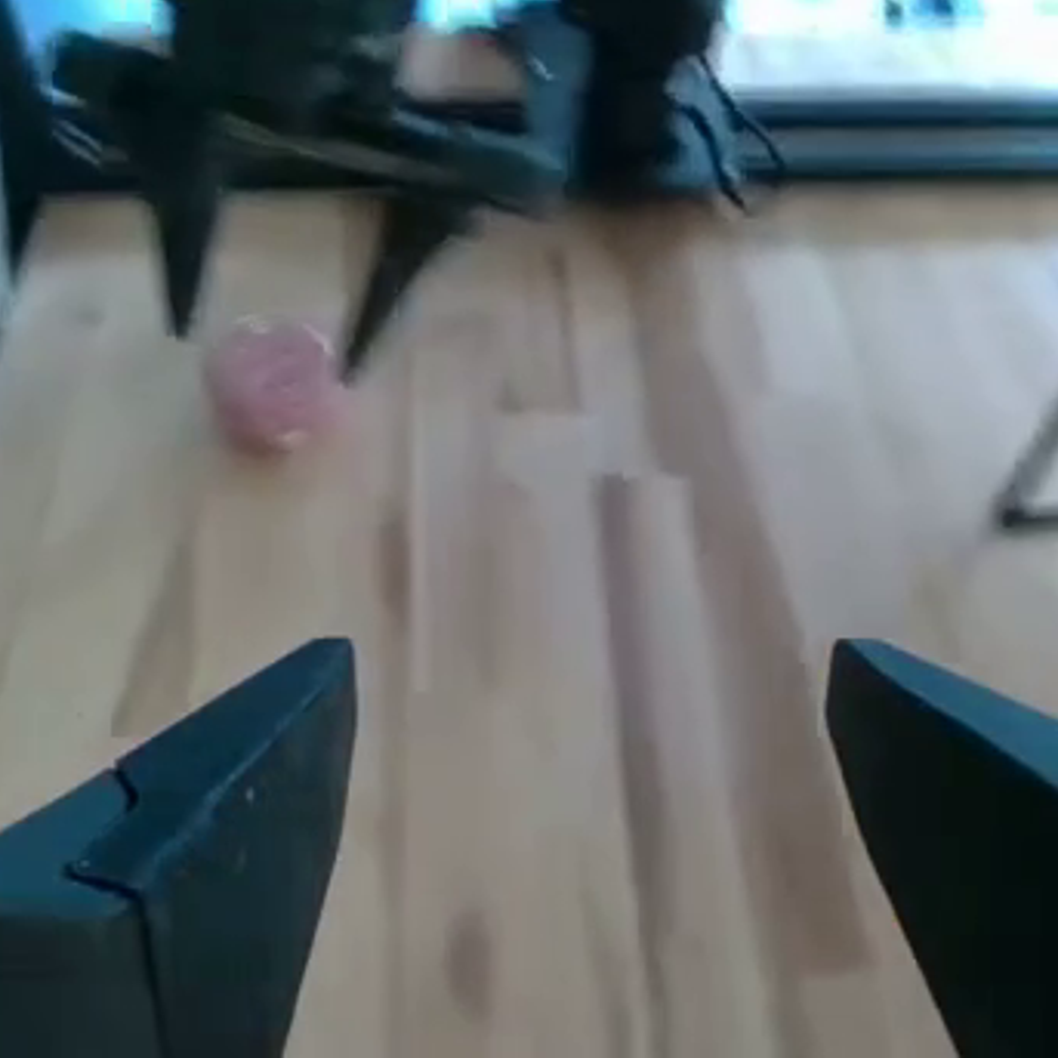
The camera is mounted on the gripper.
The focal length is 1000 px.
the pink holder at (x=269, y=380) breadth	2.5 in
